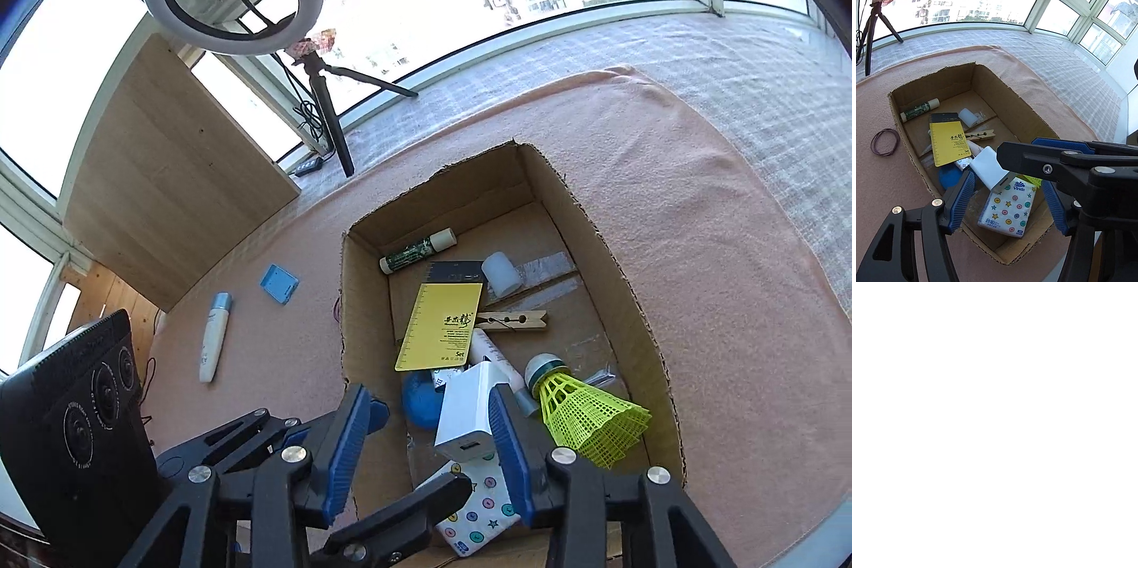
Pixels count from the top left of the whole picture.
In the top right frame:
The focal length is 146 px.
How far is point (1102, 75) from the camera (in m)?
0.87
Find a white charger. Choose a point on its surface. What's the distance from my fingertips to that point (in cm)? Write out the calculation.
Where the fingertips would meet: at (1008, 173), depth ~ 13.1 cm
White charger: at (990, 169), depth ~ 15.9 cm
Forward = object depth - fingertip depth = 15.9 - 13.1 = 2.8 cm
Right of the fingertips ~ -2.0 cm
Down from the fingertips ~ 0.3 cm
Total distance = sqrt(forward**2 + right**2 + down**2) = sqrt(2.8**2 + (-2.0)**2 + 0.3**2) = 3.5 cm
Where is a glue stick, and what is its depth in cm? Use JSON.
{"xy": [920, 110], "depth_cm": 19.9}
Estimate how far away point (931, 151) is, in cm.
18.9
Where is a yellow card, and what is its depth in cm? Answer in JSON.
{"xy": [948, 143], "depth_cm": 18.4}
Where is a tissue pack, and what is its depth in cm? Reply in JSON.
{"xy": [1007, 208], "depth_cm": 15.4}
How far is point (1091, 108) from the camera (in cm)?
44.9
